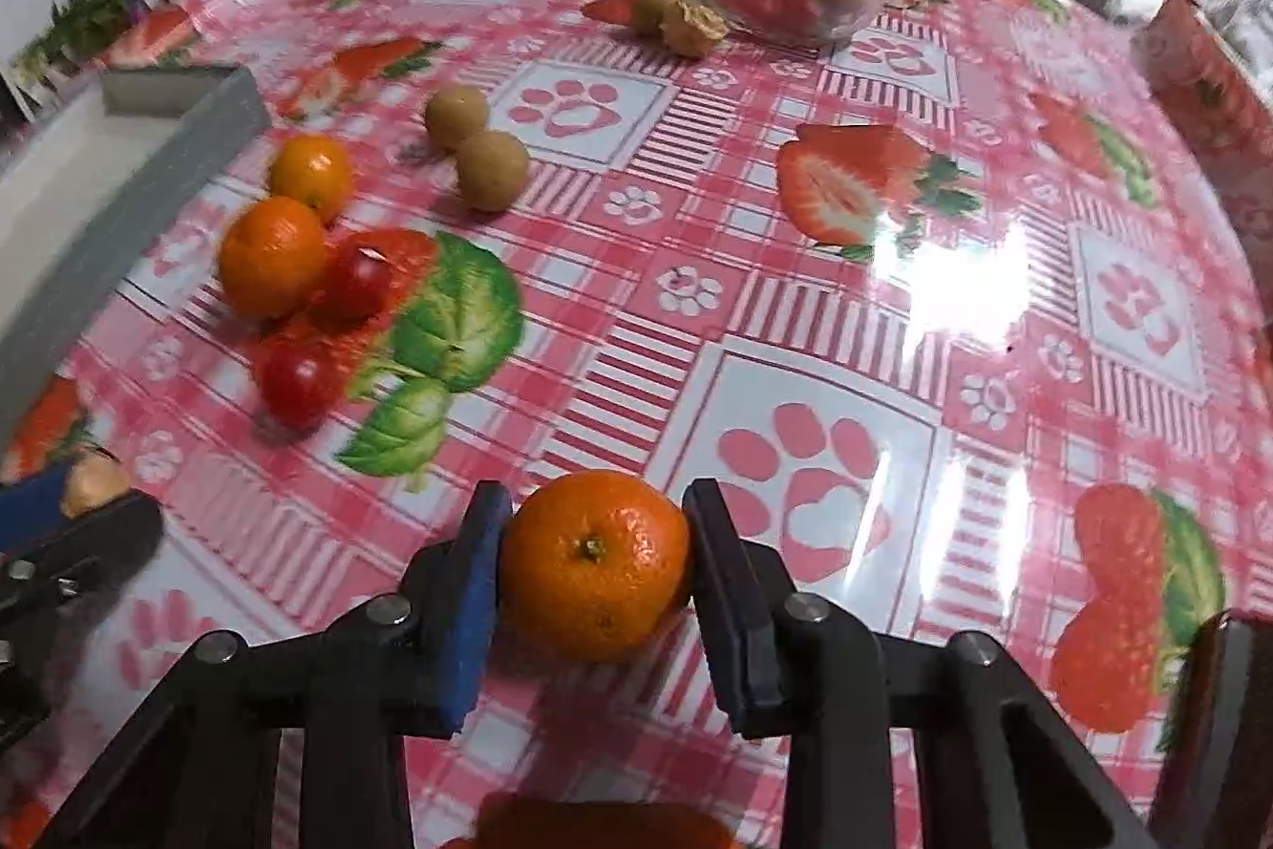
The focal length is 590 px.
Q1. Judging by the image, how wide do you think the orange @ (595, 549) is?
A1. About 3 centimetres, judging by the image.

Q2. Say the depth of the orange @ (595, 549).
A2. I'd estimate 10 centimetres.

